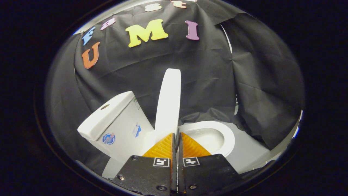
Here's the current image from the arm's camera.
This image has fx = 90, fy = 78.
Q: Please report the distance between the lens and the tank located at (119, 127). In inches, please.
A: 9.8 inches
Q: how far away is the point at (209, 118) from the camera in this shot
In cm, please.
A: 117.3 centimetres
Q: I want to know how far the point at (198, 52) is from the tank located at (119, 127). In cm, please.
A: 99.0 centimetres
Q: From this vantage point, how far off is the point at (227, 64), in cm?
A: 82.4 centimetres
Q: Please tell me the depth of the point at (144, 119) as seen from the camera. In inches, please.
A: 19.5 inches
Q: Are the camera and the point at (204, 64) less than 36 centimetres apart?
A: no
